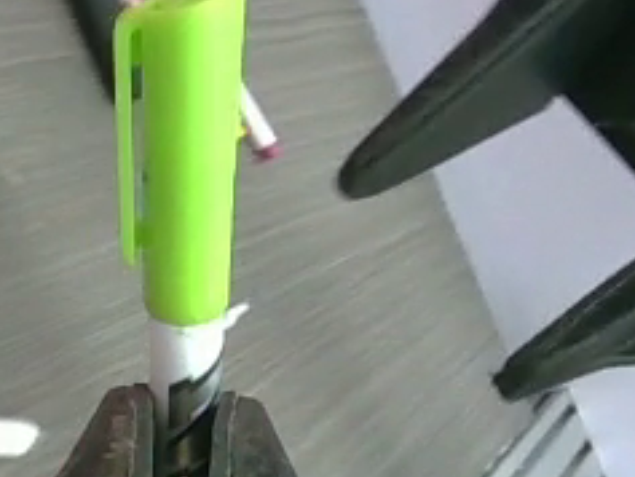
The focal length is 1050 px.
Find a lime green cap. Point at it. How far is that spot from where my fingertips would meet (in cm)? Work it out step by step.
Where the fingertips would meet: at (173, 421), depth ≈ 14.9 cm
Lime green cap: at (183, 36), depth ≈ 11.4 cm
Forward = object depth - fingertip depth = 11.4 - 14.9 = -3.5 cm
Right of the fingertips ≈ 0.2 cm
Down from the fingertips ≈ -4.6 cm
Total distance = sqrt(forward^2 + right^2 + down^2) = sqrt((-3.5)^2 + 0.2^2 + (-4.6)^2) = 5.8 cm
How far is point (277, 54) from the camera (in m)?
0.599
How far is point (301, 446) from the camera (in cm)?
50.2
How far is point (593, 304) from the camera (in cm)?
18.6
